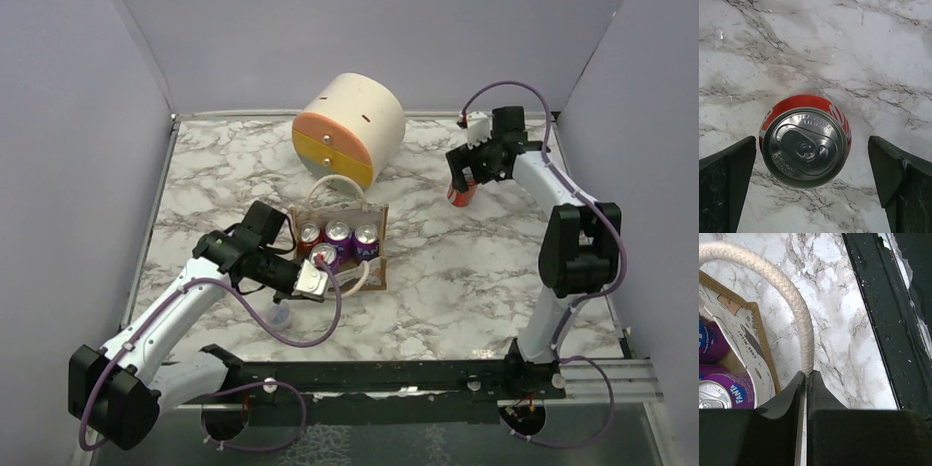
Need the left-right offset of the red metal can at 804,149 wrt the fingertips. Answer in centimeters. 0.4 centimetres to the left
